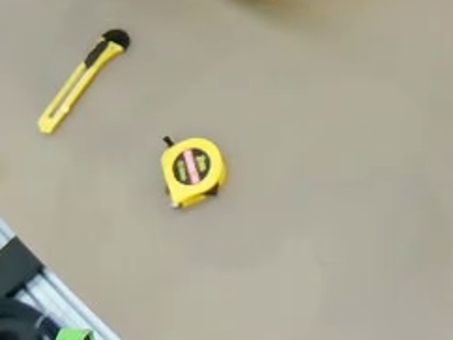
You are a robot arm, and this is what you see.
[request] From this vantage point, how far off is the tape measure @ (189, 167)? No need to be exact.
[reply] 65 centimeters
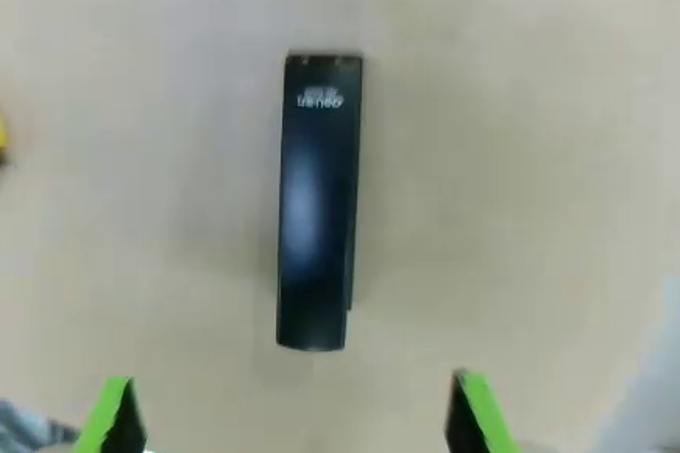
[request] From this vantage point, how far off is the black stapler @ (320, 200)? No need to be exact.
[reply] 21 centimeters
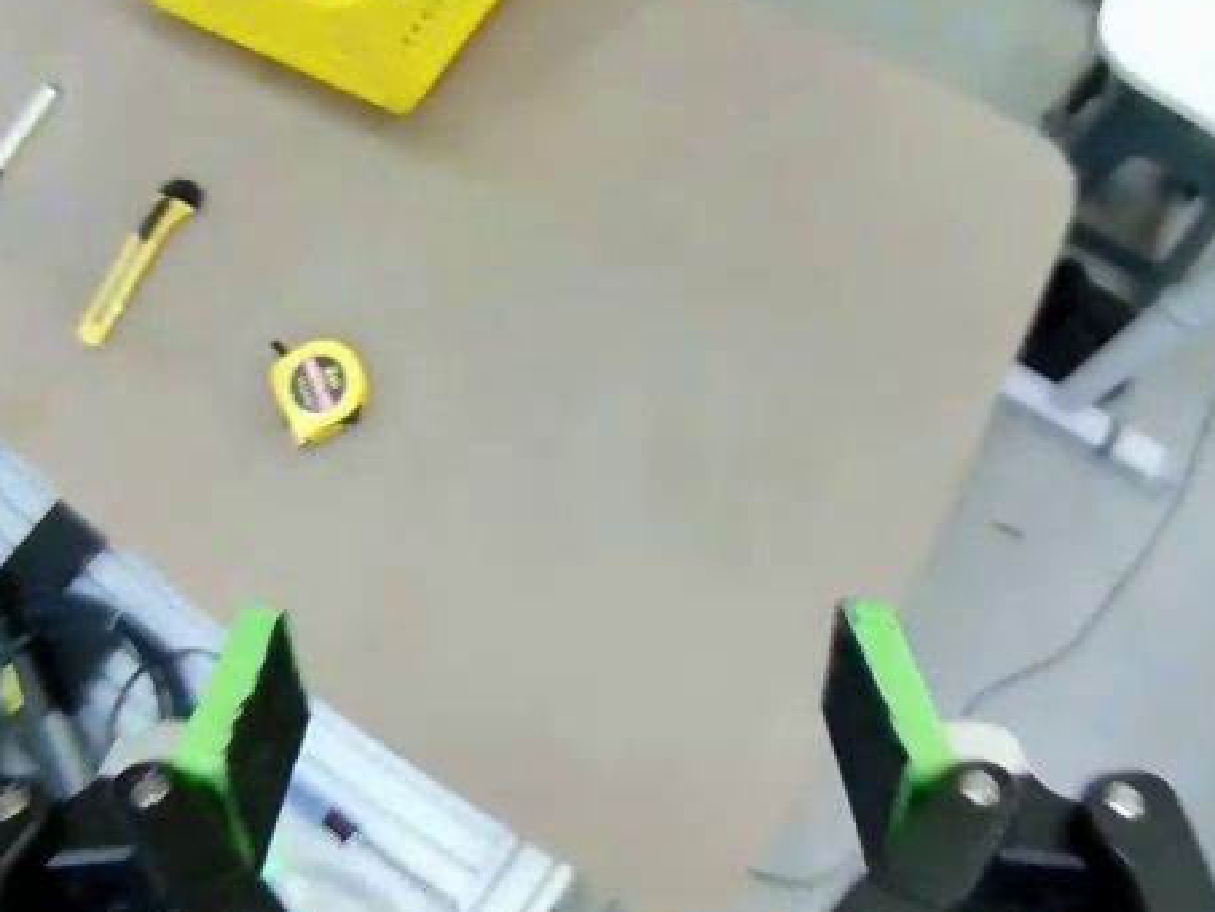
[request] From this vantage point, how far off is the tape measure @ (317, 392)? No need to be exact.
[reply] 62 centimeters
